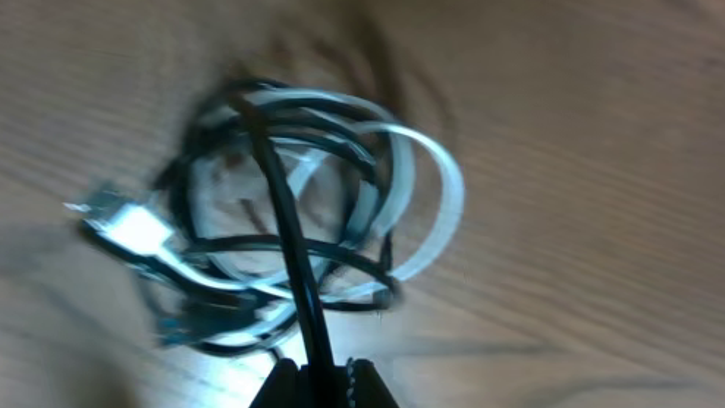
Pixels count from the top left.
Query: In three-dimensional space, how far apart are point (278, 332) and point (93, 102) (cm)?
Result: My estimate is 14.7cm.
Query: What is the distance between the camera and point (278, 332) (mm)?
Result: It's about 250mm away.
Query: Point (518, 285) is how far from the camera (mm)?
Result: Its depth is about 260mm.
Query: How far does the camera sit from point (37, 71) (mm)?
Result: It's 212mm away.
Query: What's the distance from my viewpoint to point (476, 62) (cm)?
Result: Roughly 23.2cm.
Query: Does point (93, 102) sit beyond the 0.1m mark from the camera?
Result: yes
